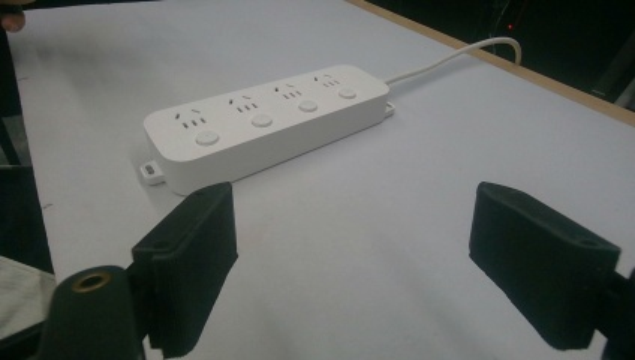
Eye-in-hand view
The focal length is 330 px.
checking depth order, the point at (44, 26) or the point at (53, 105) nearer the camera?
(1) the point at (44, 26)
(2) the point at (53, 105)
2
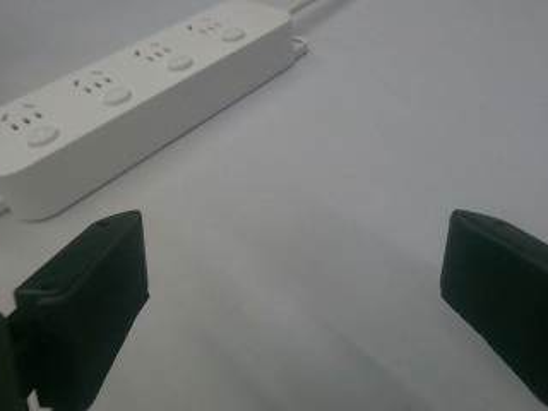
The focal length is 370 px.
checking depth order, the point at (343, 220) or the point at (492, 64) nearer the camera?
(1) the point at (343, 220)
(2) the point at (492, 64)
1
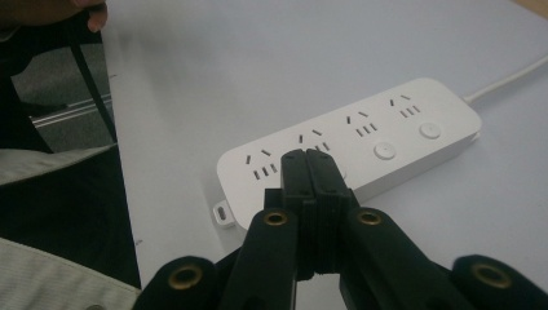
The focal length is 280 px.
checking depth order, the point at (177, 194) or the point at (195, 134) nearer the camera?
(1) the point at (195, 134)
(2) the point at (177, 194)
2
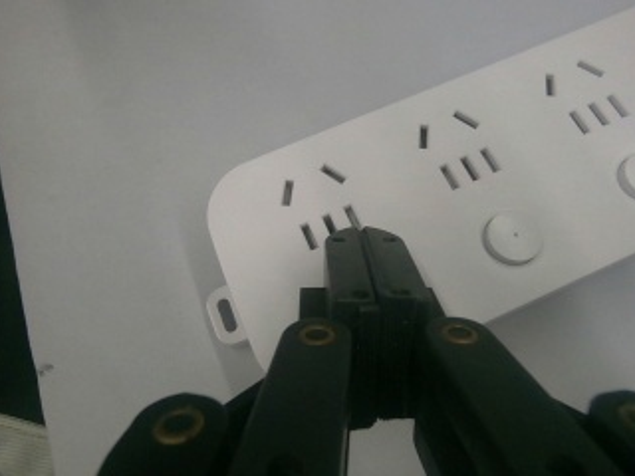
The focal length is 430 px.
checking depth order, the point at (40, 350) or the point at (520, 240) nearer the camera?
(1) the point at (40, 350)
(2) the point at (520, 240)
2
